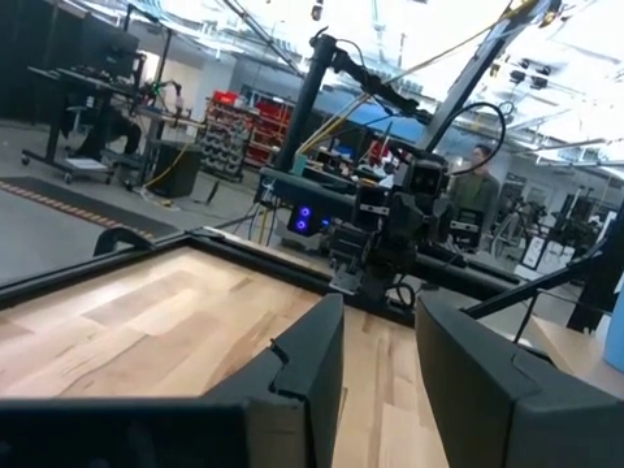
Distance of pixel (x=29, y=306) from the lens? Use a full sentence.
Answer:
As far as I can tell, pixel (x=29, y=306) is 1.6 feet from the camera.
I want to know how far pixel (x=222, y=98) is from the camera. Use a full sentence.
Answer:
The camera's distance to pixel (x=222, y=98) comes out to 18.3 feet.
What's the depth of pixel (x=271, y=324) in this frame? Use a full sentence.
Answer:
In this image, the depth of pixel (x=271, y=324) is roughly 2.1 feet.
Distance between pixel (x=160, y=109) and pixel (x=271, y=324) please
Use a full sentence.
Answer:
The estimated distance from pixel (x=271, y=324) to pixel (x=160, y=109) is 15.1 feet.
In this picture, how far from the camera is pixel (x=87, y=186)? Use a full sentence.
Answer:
From the viewpoint of this photo, pixel (x=87, y=186) is 13.2 feet away.
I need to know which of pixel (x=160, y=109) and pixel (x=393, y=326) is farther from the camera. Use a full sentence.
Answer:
In terms of distance to the camera, between pixel (x=160, y=109) and pixel (x=393, y=326) the larger belongs to pixel (x=160, y=109).
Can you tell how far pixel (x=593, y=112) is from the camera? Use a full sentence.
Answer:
The distance between the lens and pixel (x=593, y=112) is 15.4 feet.
